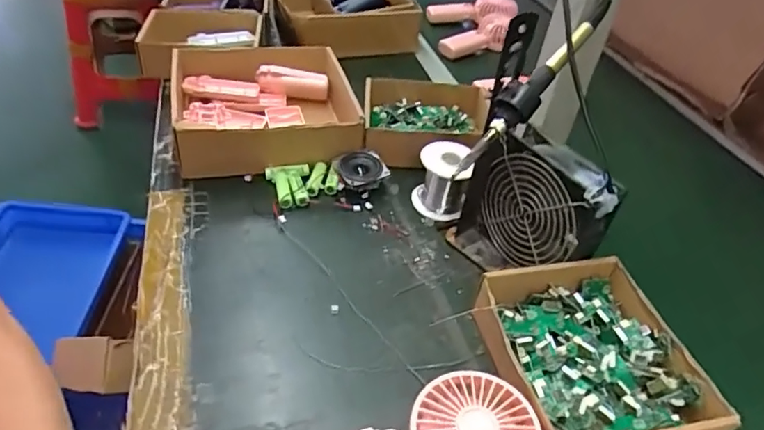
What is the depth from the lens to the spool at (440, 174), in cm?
60.1
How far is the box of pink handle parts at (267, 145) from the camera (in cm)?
70.3
